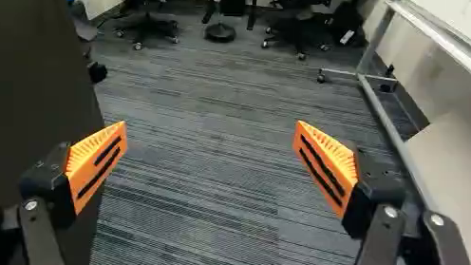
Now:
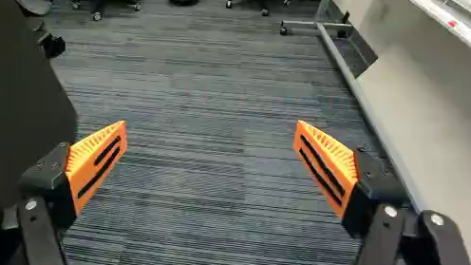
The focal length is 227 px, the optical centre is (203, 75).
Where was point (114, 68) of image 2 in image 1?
[149, 101]
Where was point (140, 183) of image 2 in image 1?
[167, 233]
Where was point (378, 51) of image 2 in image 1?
[430, 115]
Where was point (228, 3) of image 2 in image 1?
[264, 43]
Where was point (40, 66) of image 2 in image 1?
[91, 103]
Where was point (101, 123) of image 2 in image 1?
[132, 158]
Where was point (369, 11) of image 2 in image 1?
[418, 69]
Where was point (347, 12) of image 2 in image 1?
[391, 66]
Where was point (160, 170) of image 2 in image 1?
[188, 221]
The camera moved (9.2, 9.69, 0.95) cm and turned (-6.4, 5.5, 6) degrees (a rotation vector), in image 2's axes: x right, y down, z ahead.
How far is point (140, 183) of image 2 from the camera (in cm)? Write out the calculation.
In image 1: (167, 233)
Lens distortion: small
Corrected for the turn = (167, 233) rotated by (6.4, -5.5, -6) degrees = (162, 204)
Disparity in x = 162 − 140 = 22 px
Pixels from centre = 162 − 203 = -41 px
Depth = (focal length × move right − pixels from centre × move ahead) / disparity = (227 × 9.2 − (-41) × 0.95) / 22 = (2088.4 − (-38.95)) / 22 = 2127.35 / 22 = 96.7 cm
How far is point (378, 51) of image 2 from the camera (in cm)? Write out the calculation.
In image 1: (430, 115)
Lens distortion: too large to triangulate
Depth by eye ≈ 147.5 cm
